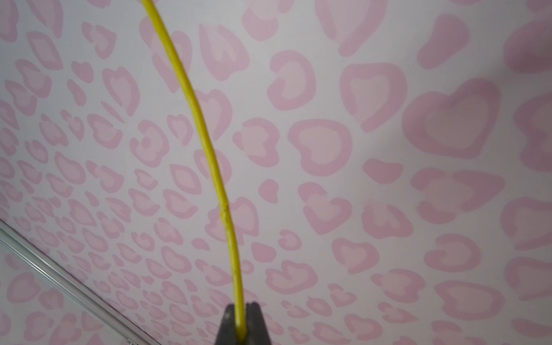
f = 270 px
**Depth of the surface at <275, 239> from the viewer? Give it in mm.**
around 424 mm

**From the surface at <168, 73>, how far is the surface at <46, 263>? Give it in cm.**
around 71.1 cm

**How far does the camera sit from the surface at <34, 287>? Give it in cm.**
around 66.5 cm

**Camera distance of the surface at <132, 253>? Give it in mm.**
around 573 mm

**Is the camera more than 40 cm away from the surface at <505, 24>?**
no

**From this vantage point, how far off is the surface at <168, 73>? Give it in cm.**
around 32.0 cm

